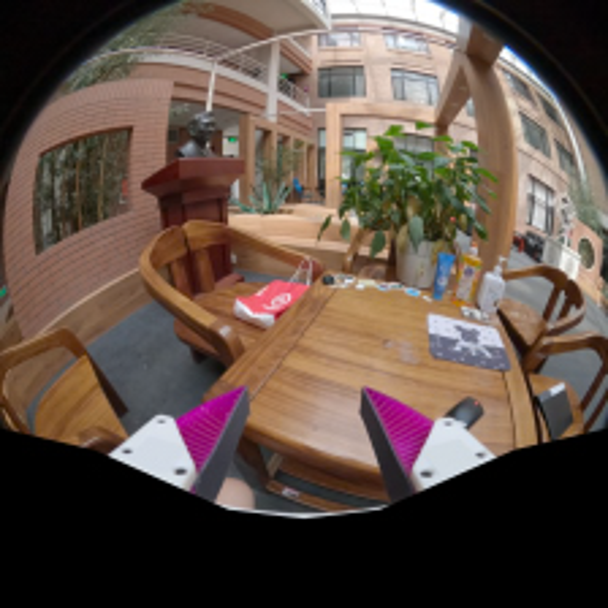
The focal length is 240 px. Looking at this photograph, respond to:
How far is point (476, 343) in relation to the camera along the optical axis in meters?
0.511

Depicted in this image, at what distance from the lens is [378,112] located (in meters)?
3.335

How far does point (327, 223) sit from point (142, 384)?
4.578 feet

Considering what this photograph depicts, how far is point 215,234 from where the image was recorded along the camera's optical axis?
113.3cm

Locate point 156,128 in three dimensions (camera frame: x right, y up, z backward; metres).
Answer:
(-1.346, 1.582, -1.340)

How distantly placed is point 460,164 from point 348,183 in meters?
0.676

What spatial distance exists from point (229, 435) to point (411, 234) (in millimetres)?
1028

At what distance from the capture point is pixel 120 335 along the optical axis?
1.417 m

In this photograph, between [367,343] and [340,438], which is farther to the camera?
[367,343]

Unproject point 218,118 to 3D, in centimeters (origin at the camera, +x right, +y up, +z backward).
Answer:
(-233.2, 502.8, -460.0)

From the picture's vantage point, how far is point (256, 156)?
220.02 inches

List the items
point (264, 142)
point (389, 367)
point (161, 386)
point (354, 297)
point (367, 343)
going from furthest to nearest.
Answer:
point (264, 142) → point (161, 386) → point (354, 297) → point (367, 343) → point (389, 367)

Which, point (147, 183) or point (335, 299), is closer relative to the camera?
point (335, 299)

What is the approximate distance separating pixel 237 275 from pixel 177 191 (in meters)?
0.960

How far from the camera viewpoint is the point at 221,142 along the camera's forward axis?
5.978 meters

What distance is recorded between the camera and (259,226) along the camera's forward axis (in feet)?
8.789

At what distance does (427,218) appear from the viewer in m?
1.025

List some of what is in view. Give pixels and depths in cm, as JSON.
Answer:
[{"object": "blue bottle", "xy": [443, 270], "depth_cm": 68.4}, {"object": "leafy green plant", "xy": [408, 185], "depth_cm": 96.6}, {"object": "flat magazine", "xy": [465, 340], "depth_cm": 52.5}, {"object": "dark wooden lectern", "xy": [191, 196], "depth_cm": 136.9}, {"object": "wooden table", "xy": [340, 348], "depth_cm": 51.9}]
